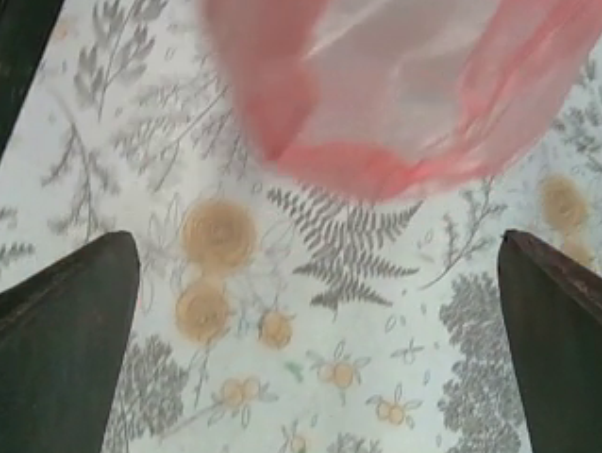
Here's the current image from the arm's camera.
Which of these two is further from the camera: point 210,374, point 82,327?
Answer:
point 210,374
Which is more close to camera, point 585,374 or point 418,327?
Answer:
point 585,374
Estimate the distance from the camera to point 102,397. [mm] Number only.
Answer:
134
What's the z-distance of point 216,29 from the camera in mm? Number only.
Answer:
424
